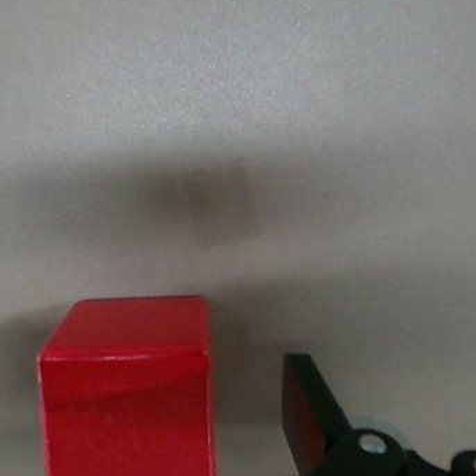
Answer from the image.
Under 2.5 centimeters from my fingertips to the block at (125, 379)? Yes
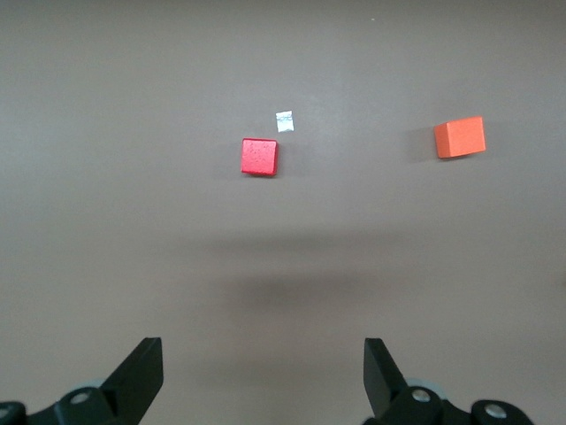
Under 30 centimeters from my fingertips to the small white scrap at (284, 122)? No
